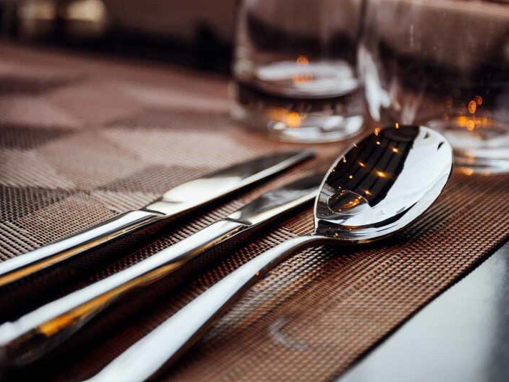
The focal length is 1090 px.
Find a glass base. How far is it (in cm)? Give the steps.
Location: (300, 124)
Endpoints: (233, 115), (360, 130)
Size in the image = √((360 − 233)² + (130 − 115)²) = 128 px
True size ≈ 6.4 cm
Distance from the camera = focal length × true size ÷ size in the image = 1090 × 6.4 ÷ 128 = 54.5 cm
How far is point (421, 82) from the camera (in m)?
0.470
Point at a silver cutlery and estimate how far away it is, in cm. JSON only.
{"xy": [137, 275], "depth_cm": 37.1}
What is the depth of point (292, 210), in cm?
44.4
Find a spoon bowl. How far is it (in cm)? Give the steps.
Location: (382, 183)
Endpoints: (315, 233), (445, 139)
Size in the image = √((445 − 315)² + (233 − 139)²) = 160 px
True size ≈ 6.4 cm
Distance from the camera = focal length × true size ÷ size in the image = 1090 × 6.4 ÷ 160 = 43.6 cm
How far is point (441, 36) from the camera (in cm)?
45.9
